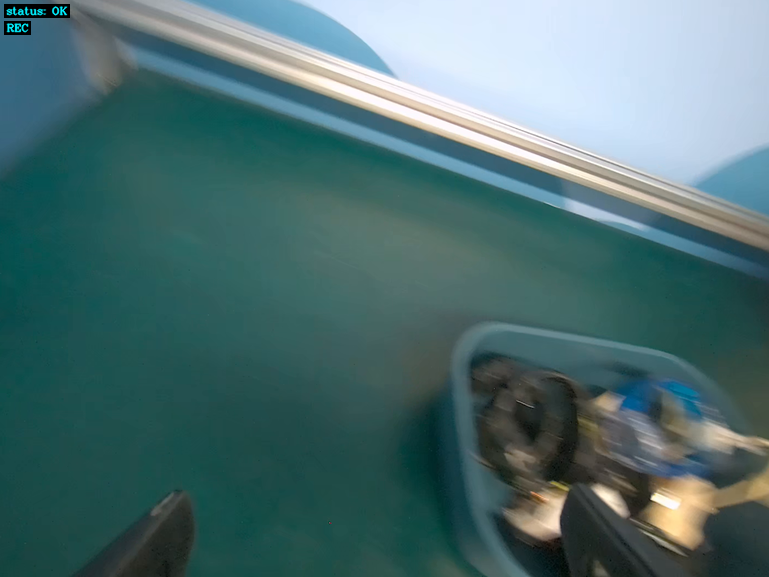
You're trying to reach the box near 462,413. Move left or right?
Right
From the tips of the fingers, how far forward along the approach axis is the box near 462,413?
10.3cm
